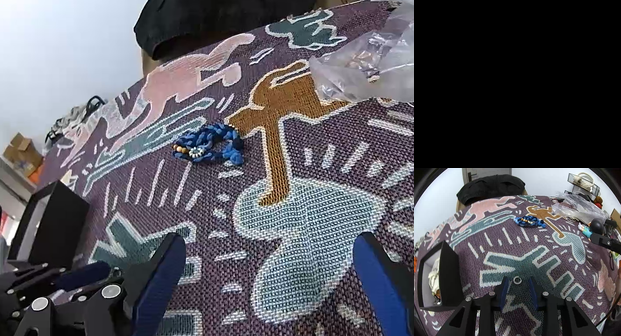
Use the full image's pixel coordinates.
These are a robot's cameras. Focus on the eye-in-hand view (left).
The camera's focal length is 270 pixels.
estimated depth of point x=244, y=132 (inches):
10.6
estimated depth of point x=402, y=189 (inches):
5.7
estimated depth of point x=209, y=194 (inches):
9.5
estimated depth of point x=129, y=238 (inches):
10.4
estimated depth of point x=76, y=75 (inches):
70.1
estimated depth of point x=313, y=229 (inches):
6.6
